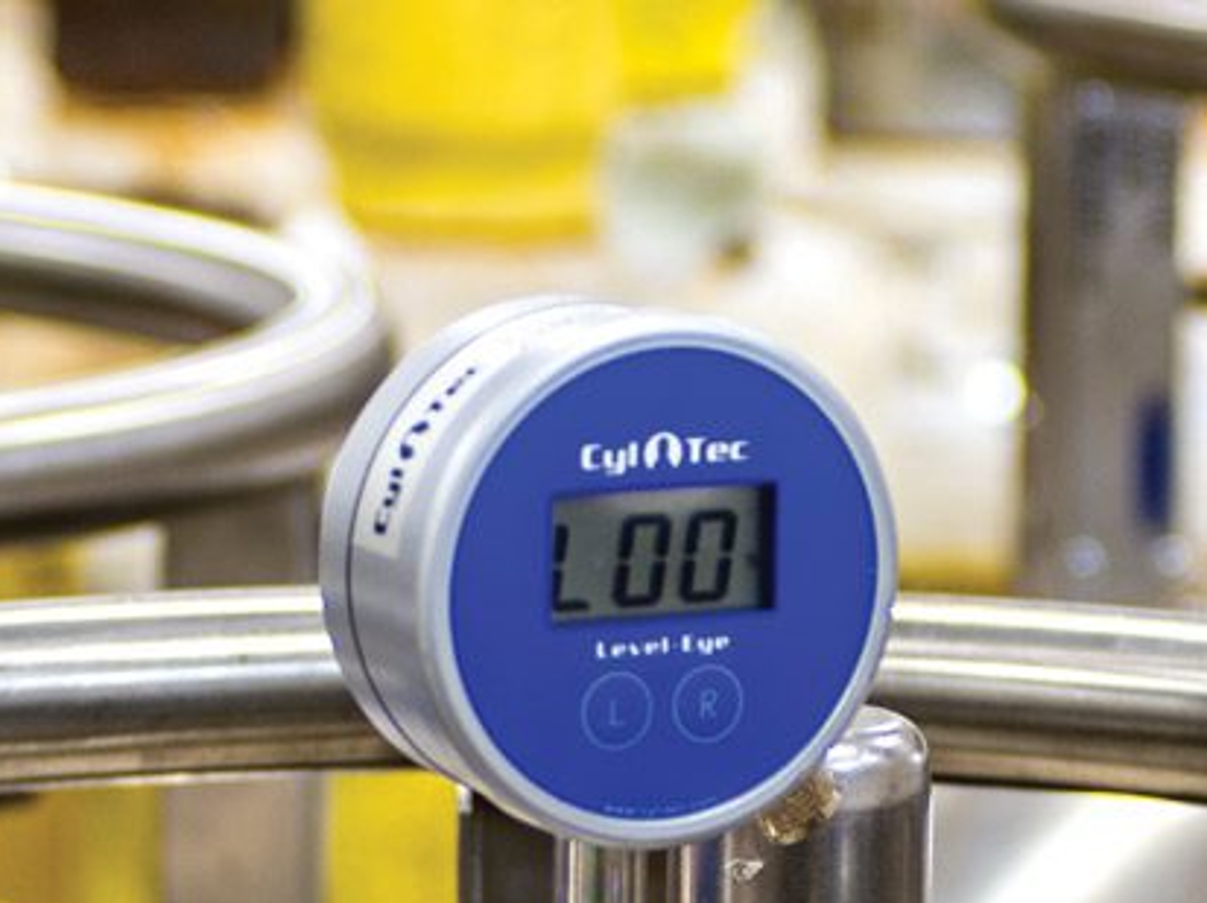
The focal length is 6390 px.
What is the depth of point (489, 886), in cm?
109.7
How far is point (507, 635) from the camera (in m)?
0.881
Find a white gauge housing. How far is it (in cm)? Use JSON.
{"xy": [609, 568], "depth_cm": 88.7}
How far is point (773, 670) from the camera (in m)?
0.907
